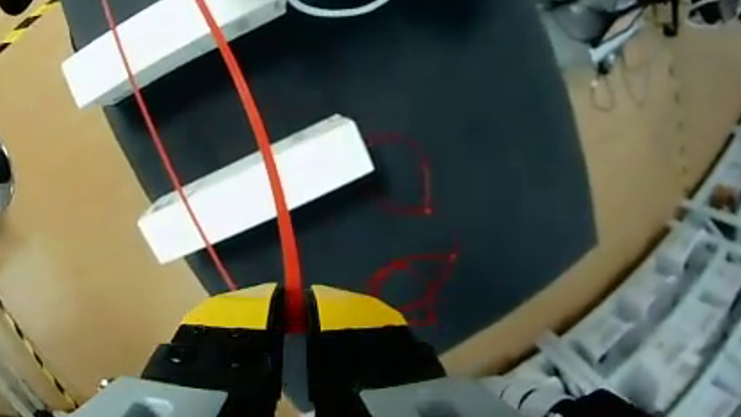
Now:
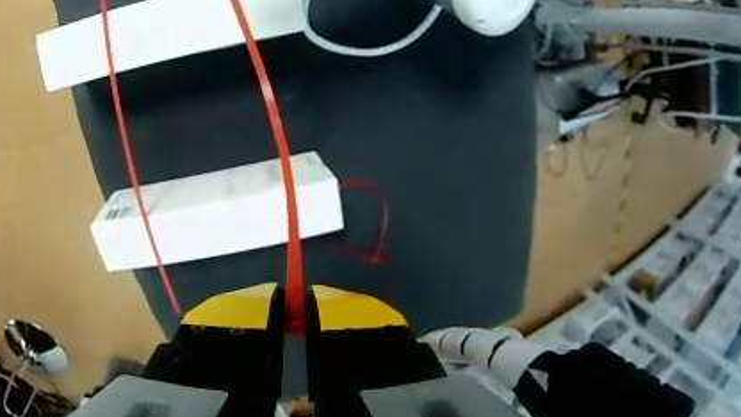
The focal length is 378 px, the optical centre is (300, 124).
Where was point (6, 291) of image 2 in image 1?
[92, 351]
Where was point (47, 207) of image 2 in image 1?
[119, 261]
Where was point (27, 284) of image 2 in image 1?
[114, 341]
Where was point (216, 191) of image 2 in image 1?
[248, 165]
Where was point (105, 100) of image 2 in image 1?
[135, 113]
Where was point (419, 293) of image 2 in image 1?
[484, 238]
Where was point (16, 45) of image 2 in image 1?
[57, 116]
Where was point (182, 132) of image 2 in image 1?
[211, 126]
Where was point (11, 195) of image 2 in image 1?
[82, 257]
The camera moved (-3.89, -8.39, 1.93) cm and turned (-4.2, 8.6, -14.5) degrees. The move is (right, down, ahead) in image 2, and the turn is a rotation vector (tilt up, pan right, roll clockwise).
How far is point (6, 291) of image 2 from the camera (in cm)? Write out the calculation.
Same point in image 1: (92, 351)
Lens distortion: too large to triangulate
Depth ~ 120.9 cm
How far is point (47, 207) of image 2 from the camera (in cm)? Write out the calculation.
Same point in image 1: (119, 261)
Lens distortion: too large to triangulate
Depth ~ 118.0 cm
